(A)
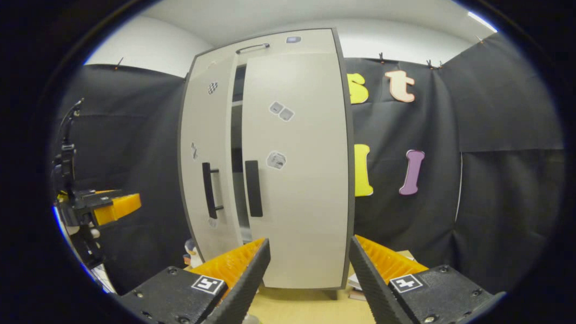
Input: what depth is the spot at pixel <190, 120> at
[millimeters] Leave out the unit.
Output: 442
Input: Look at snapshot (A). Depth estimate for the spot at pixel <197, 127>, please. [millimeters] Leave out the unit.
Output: 429
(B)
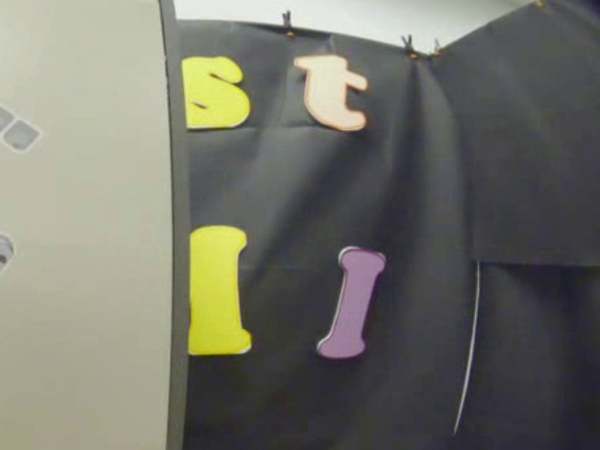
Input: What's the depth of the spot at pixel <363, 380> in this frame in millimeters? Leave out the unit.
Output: 1014
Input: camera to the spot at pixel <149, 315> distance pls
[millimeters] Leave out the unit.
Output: 359
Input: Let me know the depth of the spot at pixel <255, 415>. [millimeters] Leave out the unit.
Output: 925
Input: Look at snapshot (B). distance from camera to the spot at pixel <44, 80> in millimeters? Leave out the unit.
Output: 348
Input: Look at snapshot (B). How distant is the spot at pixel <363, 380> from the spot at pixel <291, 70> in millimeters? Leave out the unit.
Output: 892
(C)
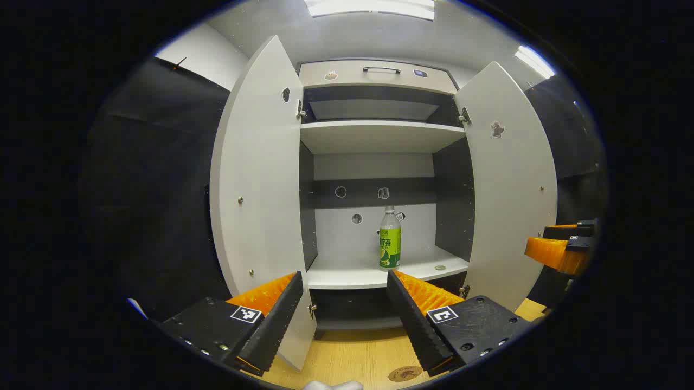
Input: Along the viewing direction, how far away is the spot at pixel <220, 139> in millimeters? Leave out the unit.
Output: 133
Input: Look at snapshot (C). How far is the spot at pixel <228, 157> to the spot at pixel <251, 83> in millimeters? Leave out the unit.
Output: 123
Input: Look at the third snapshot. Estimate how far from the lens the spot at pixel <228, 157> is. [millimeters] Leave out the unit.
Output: 143
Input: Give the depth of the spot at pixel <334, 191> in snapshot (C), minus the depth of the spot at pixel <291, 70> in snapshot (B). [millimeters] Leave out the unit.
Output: -397
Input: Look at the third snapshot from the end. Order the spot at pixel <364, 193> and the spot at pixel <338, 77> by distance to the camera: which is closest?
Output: spot at pixel <338, 77>
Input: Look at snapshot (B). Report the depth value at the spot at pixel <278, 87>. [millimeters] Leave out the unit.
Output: 1035
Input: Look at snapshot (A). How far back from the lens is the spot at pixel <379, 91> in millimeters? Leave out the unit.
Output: 836
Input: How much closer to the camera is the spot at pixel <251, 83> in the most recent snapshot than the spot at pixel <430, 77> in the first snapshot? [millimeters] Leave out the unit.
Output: 551
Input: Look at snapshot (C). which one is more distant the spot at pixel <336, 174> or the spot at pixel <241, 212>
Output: spot at pixel <336, 174>
